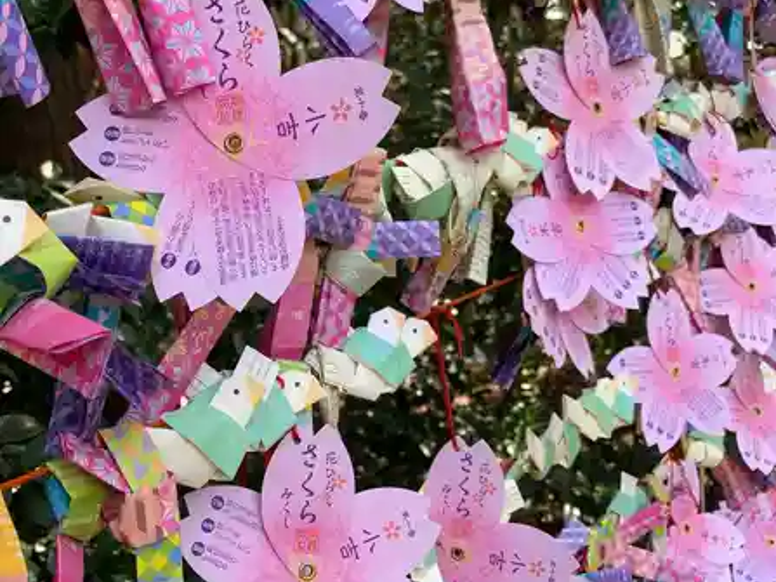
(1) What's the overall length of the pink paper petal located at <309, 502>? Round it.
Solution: 6 centimetres
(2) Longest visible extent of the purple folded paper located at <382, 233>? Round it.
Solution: 6 centimetres
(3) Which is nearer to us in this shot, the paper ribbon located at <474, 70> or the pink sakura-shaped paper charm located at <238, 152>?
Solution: the pink sakura-shaped paper charm
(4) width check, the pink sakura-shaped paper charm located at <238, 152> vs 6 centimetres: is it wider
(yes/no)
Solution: yes
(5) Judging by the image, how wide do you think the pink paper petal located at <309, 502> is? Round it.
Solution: 4 centimetres
